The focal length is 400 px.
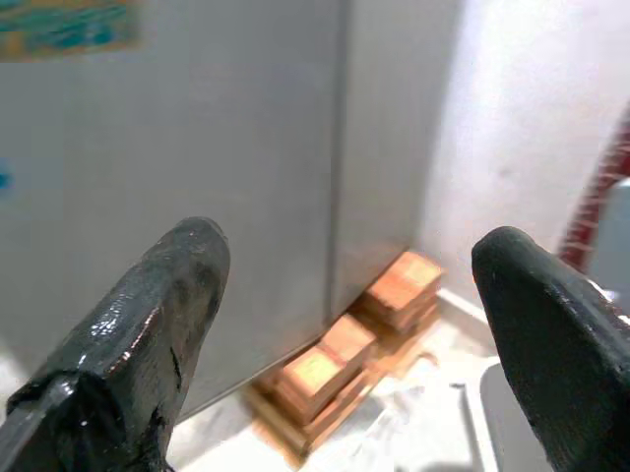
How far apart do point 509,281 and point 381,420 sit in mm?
866

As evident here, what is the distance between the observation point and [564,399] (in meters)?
0.07

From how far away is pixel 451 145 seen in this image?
84.7cm

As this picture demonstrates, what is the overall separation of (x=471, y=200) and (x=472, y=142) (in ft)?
0.42

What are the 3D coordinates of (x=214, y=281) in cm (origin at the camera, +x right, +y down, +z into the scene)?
(-2.2, 1.1, 8.7)

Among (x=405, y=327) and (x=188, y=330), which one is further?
(x=405, y=327)

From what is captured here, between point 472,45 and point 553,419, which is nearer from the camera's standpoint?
point 553,419

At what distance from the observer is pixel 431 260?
3.307 ft

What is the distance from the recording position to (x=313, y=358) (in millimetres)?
768

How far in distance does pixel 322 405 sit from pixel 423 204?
1.609ft

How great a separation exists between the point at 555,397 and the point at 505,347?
0.02 metres

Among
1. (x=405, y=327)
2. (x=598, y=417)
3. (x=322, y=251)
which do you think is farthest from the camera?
(x=405, y=327)

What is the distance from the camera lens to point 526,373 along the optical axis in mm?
79

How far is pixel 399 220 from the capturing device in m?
0.86

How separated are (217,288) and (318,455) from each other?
0.83 metres

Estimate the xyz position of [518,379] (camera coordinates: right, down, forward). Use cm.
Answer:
(4.2, 3.1, 8.3)

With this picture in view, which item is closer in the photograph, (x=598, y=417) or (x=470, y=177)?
(x=598, y=417)

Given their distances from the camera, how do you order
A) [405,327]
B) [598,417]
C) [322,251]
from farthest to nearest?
[405,327], [322,251], [598,417]

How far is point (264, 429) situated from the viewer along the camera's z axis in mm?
834

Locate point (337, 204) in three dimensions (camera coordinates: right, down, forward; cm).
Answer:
(3.5, -4.4, 61.3)

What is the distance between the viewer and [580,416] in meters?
0.06

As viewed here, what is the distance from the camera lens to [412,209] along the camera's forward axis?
2.916ft

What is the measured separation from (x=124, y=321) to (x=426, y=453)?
88.7 cm
